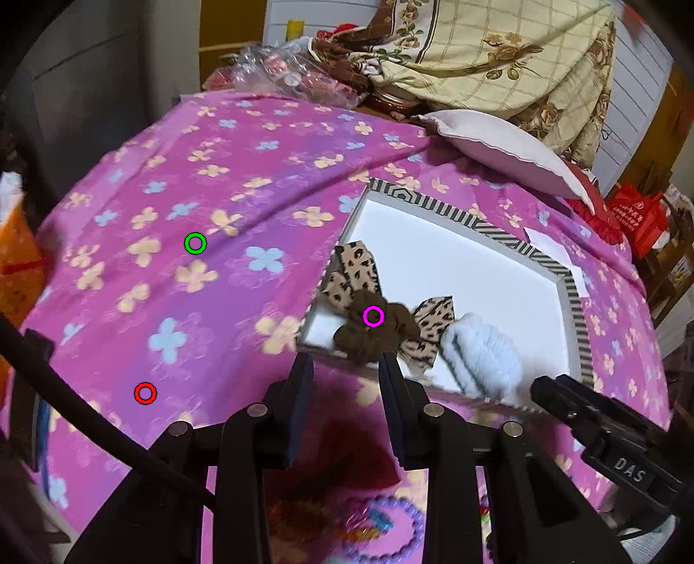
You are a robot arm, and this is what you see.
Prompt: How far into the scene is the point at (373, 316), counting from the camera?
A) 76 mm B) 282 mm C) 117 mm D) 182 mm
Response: D

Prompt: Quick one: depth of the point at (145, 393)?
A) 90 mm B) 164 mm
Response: B

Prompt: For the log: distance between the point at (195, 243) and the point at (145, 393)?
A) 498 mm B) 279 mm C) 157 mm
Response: C

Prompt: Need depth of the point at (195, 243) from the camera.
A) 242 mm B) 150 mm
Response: A

